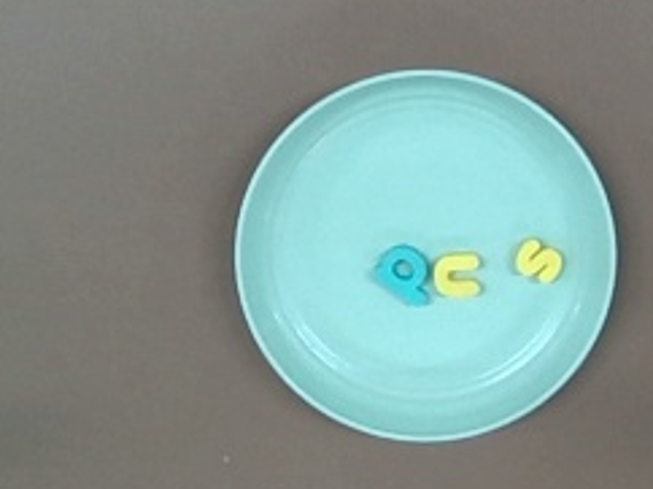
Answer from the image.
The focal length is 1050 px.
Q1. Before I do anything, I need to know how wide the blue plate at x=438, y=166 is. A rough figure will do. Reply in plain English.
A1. Approximately 198 millimetres.

